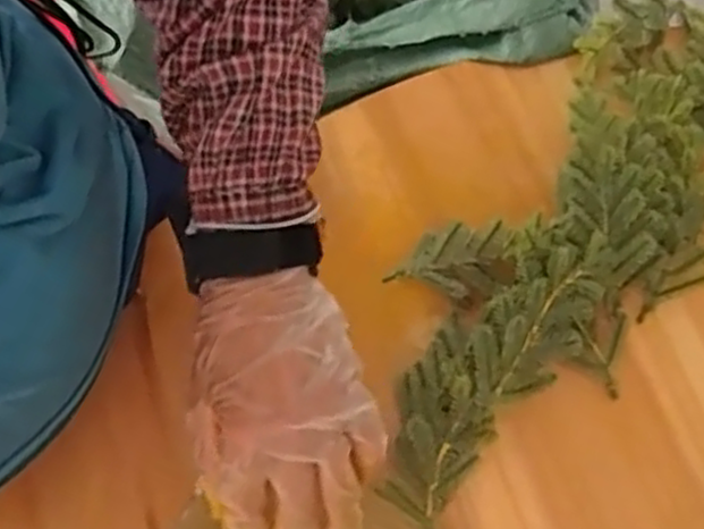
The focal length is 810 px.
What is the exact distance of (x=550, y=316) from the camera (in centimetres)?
46.4

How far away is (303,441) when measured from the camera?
37.5 cm

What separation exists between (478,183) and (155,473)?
0.895 feet

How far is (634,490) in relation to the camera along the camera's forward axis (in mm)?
477

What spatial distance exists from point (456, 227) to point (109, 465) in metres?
0.252

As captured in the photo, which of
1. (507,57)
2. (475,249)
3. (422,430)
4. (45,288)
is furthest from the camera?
(507,57)

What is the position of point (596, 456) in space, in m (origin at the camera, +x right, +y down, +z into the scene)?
(0.147, 0.115, 0.484)

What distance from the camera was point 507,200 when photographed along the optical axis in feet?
1.751

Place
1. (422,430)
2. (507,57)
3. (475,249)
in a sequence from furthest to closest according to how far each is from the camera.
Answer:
(507,57) → (475,249) → (422,430)

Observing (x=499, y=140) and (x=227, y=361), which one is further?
(x=499, y=140)

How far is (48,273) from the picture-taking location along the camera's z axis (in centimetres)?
36.3

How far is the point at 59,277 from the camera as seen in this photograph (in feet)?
1.214

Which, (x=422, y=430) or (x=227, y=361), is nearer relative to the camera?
(x=227, y=361)

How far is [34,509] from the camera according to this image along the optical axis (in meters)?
0.462

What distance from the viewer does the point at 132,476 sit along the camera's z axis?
47.2 centimetres

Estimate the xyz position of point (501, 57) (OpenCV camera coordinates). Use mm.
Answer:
(110, -152, 583)

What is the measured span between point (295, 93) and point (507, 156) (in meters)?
0.209

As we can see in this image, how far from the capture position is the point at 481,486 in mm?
473

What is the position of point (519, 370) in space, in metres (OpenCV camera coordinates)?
(0.095, 0.060, 0.454)

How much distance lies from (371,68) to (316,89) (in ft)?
0.796

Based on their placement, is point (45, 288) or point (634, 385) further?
point (634, 385)

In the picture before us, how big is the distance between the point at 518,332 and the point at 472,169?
0.140m

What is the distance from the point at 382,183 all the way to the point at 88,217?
21.8 centimetres
